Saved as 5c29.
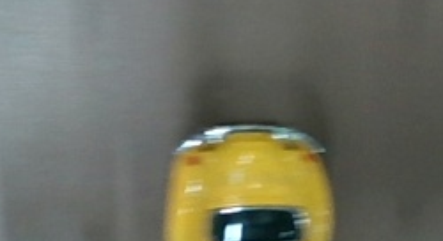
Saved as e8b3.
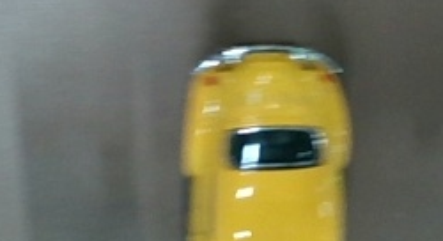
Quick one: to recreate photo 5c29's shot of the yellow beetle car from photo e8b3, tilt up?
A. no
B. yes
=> B. yes
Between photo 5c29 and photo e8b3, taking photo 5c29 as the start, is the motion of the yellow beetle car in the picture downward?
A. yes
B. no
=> B. no
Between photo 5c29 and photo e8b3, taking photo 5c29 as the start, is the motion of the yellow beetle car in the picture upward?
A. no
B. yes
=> B. yes
